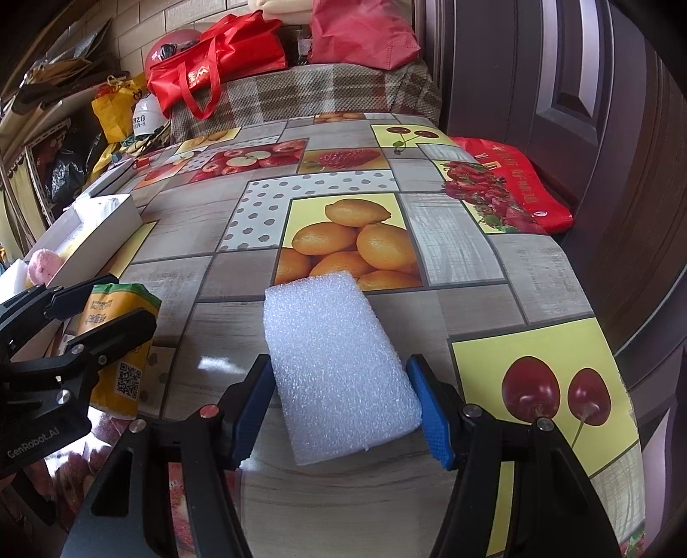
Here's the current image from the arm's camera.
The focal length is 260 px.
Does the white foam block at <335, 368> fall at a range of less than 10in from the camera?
yep
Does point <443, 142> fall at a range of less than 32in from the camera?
yep
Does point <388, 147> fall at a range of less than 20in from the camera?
yep
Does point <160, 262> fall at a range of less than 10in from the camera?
yep
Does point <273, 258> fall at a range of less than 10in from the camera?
yep
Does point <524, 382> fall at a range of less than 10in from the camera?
yep
